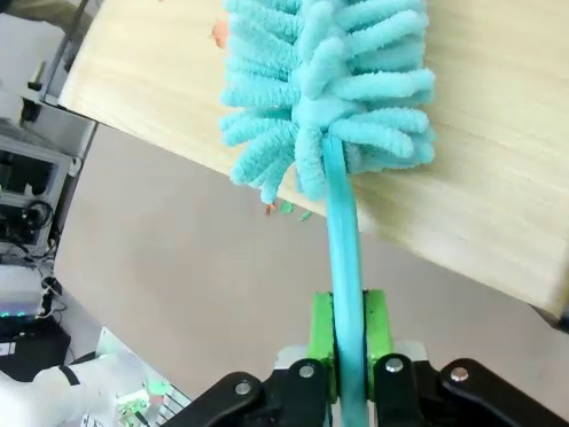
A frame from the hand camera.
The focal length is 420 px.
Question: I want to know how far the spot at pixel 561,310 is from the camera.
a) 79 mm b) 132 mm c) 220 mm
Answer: b

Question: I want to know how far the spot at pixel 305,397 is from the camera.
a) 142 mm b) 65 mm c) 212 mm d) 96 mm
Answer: d

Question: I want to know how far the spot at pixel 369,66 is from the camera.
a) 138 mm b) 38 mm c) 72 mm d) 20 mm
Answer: a

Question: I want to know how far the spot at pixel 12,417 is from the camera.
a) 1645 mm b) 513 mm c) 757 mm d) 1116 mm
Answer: b

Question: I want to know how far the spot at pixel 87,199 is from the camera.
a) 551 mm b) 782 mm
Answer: b

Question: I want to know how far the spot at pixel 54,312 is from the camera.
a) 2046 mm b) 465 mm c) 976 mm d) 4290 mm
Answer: a

